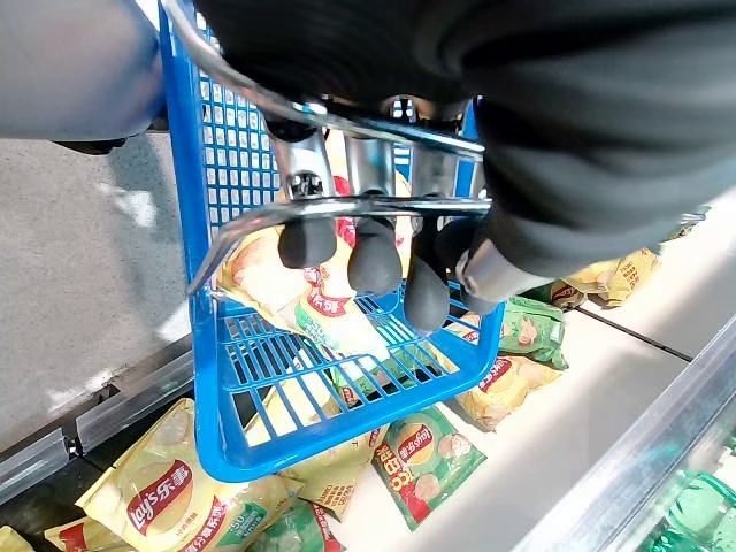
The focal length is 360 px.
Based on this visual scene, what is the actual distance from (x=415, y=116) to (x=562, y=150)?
2.58 inches

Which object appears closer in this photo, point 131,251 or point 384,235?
point 384,235

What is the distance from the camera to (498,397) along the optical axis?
0.582 meters

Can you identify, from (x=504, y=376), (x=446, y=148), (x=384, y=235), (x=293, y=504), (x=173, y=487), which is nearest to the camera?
(x=446, y=148)

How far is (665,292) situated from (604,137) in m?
0.846

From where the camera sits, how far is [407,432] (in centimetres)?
59.0

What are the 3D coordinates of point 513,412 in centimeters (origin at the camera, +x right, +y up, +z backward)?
(22.6, -19.0, -59.4)

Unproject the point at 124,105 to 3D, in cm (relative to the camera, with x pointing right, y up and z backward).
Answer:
(-12.5, 9.5, -17.9)

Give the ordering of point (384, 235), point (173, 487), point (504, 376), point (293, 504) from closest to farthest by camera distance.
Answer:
1. point (384, 235)
2. point (173, 487)
3. point (293, 504)
4. point (504, 376)

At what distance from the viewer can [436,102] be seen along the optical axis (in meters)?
0.092

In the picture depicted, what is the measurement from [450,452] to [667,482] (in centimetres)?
32.3

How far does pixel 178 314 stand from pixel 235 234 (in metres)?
0.553

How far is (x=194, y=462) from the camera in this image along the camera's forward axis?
1.492ft

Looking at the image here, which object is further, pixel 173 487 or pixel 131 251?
pixel 131 251

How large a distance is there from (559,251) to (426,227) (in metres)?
0.061

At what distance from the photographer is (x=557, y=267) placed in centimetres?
7.7

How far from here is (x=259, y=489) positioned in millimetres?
457

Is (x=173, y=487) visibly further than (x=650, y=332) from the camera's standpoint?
No

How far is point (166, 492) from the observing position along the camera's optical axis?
1.417ft

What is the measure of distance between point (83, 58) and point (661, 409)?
0.433 metres

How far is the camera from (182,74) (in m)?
0.154

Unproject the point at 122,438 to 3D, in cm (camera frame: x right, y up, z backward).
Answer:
(-31.3, -17.6, -44.6)

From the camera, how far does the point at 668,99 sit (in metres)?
0.041
